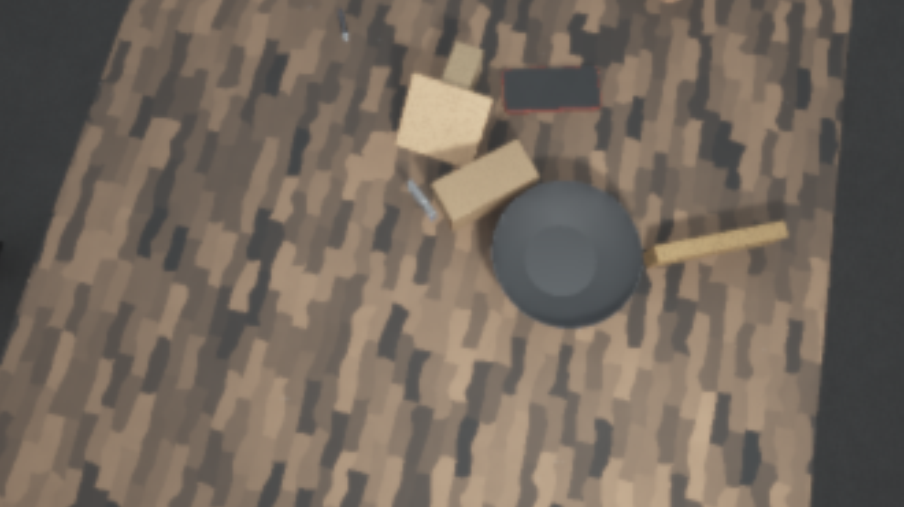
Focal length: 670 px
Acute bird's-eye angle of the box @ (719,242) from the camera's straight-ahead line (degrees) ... 80 deg
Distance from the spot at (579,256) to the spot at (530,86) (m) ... 0.267 m
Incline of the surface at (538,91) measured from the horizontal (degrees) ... 0 deg
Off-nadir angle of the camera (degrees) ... 10 deg
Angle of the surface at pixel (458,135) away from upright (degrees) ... 50 deg
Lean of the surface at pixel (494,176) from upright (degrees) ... 89 deg
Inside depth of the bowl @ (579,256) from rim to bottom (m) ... 0.057 m
